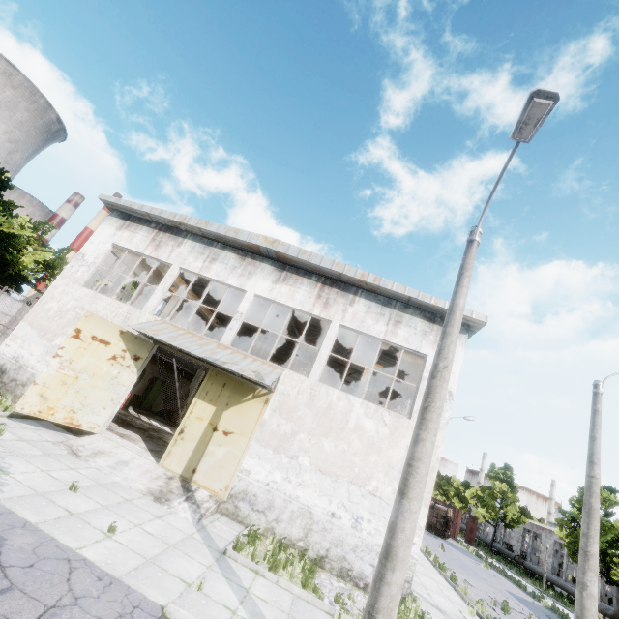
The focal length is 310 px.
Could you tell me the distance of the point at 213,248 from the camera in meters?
15.2

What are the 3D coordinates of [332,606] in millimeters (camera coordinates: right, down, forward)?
(542, 7087, 7375)

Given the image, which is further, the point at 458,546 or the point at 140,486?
the point at 458,546

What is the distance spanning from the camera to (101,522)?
6848 mm

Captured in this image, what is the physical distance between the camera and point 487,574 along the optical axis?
72.3 ft

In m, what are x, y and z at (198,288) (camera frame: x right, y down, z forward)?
(-8.48, -1.59, 23.70)

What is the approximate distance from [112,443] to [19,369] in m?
5.73

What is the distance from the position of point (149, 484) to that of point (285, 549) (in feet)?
15.8

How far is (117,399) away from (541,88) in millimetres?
15501

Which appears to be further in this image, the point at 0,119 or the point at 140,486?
the point at 0,119

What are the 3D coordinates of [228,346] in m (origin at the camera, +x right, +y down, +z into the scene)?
(-3.38, 1.56, 12.97)

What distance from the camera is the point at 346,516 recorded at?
10.3 metres

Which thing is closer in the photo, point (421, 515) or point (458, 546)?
point (421, 515)

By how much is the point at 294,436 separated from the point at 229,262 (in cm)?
836

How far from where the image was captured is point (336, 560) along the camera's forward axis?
9852mm

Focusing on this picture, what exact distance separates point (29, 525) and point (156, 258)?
11.7m

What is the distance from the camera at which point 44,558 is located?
5078 mm

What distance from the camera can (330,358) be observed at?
26.9 metres

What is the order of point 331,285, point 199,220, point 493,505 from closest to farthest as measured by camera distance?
1. point 331,285
2. point 199,220
3. point 493,505

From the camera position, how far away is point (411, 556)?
9.77m

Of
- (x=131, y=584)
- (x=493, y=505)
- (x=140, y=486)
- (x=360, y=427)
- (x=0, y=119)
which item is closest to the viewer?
(x=131, y=584)

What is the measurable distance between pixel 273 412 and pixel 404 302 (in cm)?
713

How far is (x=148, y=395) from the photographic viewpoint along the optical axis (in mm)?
23625
